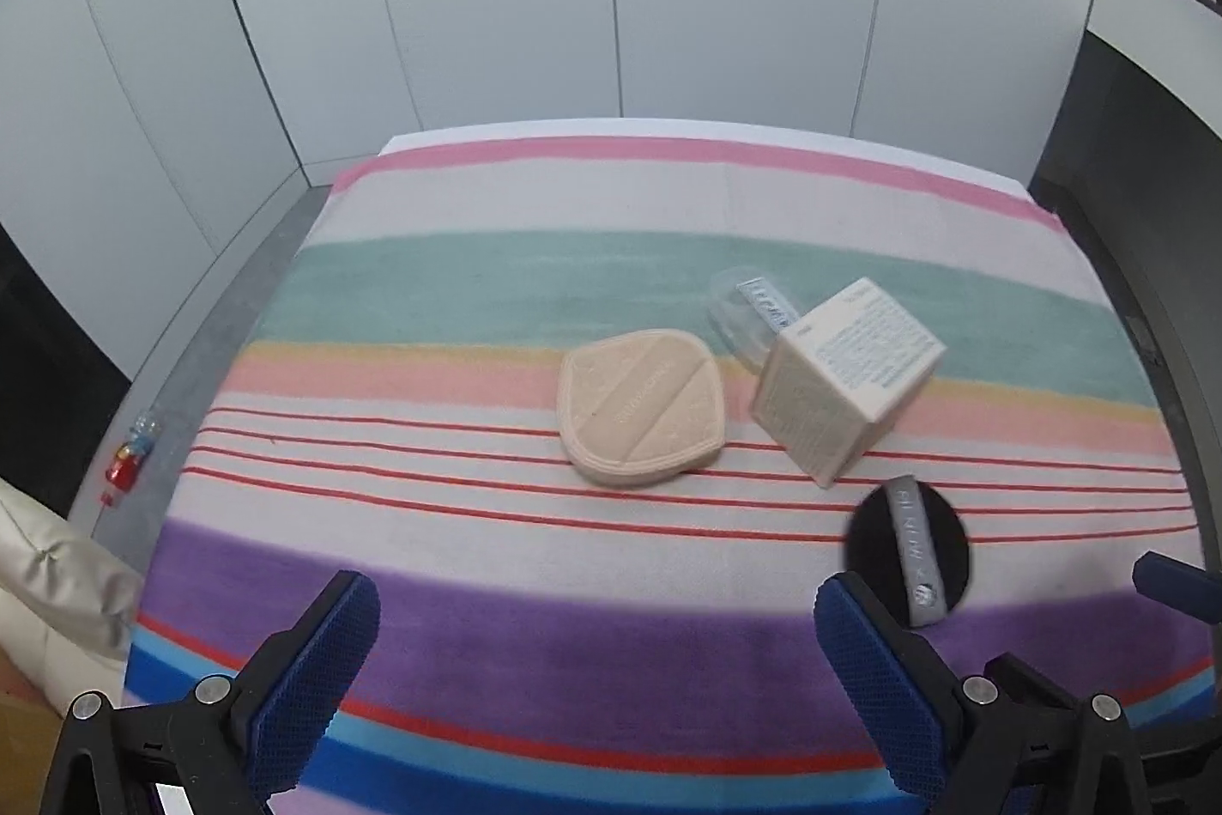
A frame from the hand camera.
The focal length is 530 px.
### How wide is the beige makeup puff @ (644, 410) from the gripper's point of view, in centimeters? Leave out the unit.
6.3

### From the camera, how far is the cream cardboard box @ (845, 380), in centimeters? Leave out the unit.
15.2

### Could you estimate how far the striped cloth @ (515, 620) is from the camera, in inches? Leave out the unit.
6.7

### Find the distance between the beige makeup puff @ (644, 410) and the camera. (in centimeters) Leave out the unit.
19.3

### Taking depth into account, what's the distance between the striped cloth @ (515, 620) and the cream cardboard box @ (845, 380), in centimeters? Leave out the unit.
13.5

